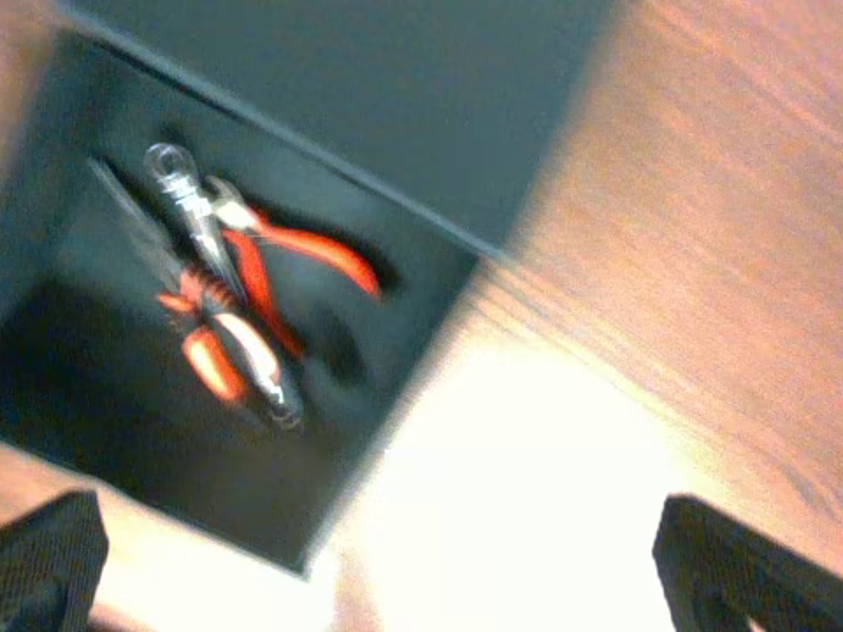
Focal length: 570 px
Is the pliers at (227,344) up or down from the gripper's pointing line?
down
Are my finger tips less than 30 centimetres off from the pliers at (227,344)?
yes
